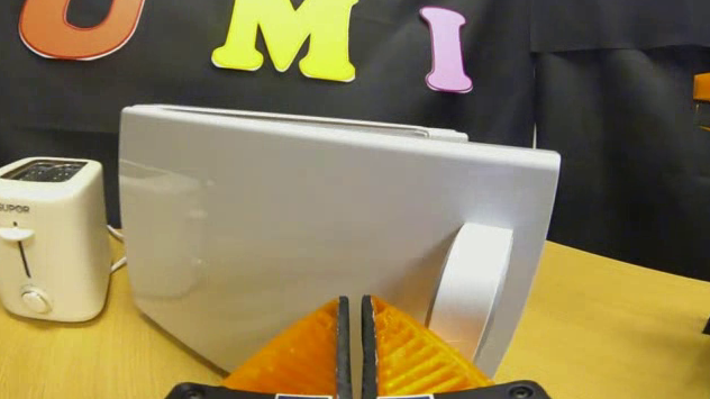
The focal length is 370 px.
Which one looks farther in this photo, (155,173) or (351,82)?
(351,82)

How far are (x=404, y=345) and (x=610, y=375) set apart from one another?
12.63 inches

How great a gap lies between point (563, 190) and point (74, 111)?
4.340 feet

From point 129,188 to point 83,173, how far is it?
0.415 ft

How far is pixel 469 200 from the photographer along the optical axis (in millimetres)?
142

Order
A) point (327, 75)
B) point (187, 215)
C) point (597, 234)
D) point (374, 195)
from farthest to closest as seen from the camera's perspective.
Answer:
1. point (597, 234)
2. point (327, 75)
3. point (187, 215)
4. point (374, 195)

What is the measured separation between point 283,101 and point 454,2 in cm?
64.4

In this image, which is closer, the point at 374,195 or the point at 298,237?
the point at 374,195

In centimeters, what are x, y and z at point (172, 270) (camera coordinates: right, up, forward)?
(-13.6, -6.5, 24.2)

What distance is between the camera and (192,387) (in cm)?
7.5

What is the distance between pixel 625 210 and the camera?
882 mm

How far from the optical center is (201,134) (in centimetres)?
19.5

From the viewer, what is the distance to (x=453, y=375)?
0.301 ft

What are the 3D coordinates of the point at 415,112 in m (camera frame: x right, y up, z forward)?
(0.157, 0.252, 0.894)

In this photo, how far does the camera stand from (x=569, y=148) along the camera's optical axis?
3.279 feet

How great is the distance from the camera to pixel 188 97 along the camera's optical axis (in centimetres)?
62.6

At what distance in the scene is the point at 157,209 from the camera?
23.2 cm

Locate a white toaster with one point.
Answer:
(41,236)
